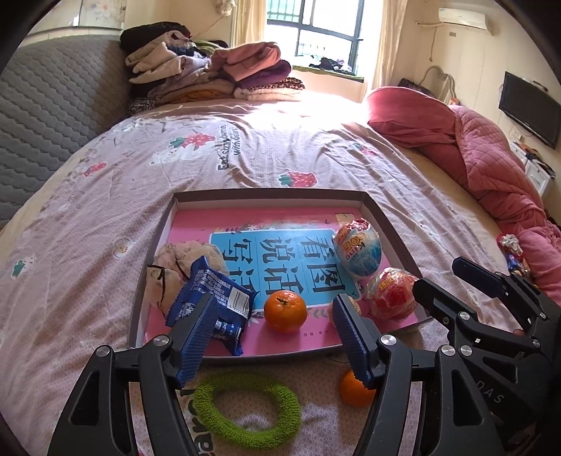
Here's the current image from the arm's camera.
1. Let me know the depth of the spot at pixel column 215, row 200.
It's 30.3 centimeters away.
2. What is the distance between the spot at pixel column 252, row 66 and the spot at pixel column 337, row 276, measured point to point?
~107.4 centimeters
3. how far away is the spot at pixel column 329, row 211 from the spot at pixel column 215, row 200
Straight line: 17.2 centimeters.
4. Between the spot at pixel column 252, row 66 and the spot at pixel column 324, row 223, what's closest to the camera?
I'd say the spot at pixel column 324, row 223.
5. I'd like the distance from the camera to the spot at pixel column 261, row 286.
The camera is 22.5 centimeters from the spot at pixel column 261, row 286.
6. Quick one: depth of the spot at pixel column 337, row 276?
Roughly 24.1 centimeters.
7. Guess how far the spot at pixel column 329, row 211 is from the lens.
About 32.4 centimeters.
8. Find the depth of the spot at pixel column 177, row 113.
64.0 centimeters.
